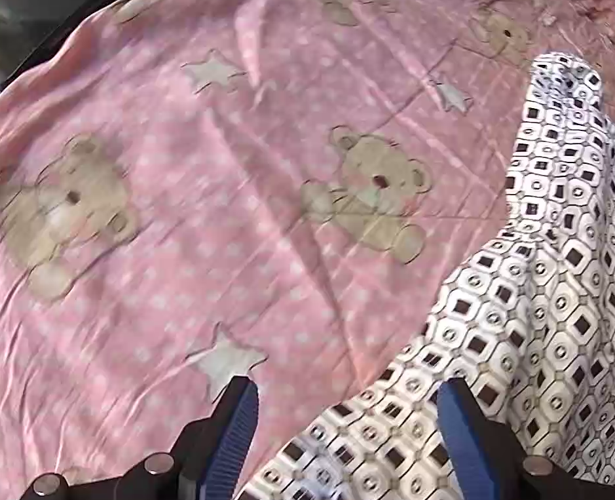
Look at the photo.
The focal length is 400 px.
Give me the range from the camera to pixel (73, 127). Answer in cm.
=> 13.6 centimeters
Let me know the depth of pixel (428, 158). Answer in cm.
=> 18.0 centimeters
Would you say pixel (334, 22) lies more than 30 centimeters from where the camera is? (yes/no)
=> no
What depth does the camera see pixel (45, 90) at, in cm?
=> 13.3 centimeters
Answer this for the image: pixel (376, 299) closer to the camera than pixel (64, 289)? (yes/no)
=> no
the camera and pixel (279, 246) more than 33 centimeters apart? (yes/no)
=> no
